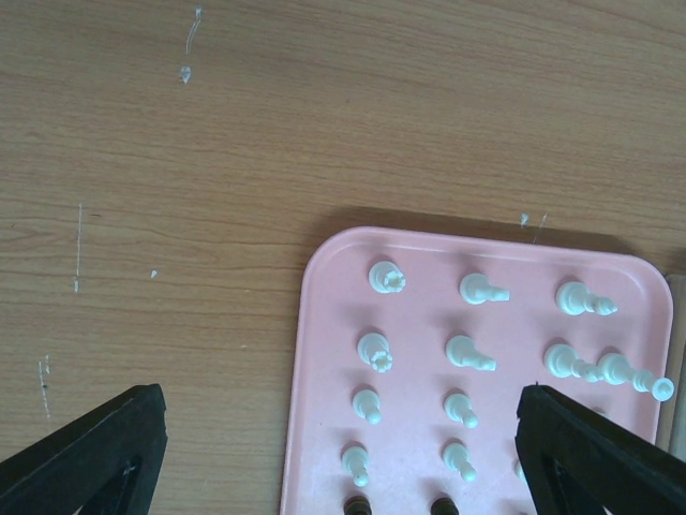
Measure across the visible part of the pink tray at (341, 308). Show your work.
Actual size ≈ 22.0 cm
Edge pixels: (295, 367), (658, 403)
Size in the image = √((658 − 295)² + (403 − 367)²) = 365 px
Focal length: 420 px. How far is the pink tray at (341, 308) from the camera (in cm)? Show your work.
Depth = focal length × actual size / size in the image = 420 × 22.0 / 365 = 25.3 cm
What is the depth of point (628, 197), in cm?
25.4
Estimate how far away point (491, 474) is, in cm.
25.2
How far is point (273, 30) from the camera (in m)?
0.225
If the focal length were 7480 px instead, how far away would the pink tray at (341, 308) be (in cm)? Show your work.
Depth = focal length × actual size / size in the image = 7480 × 22.0 / 365 = 450.8 cm
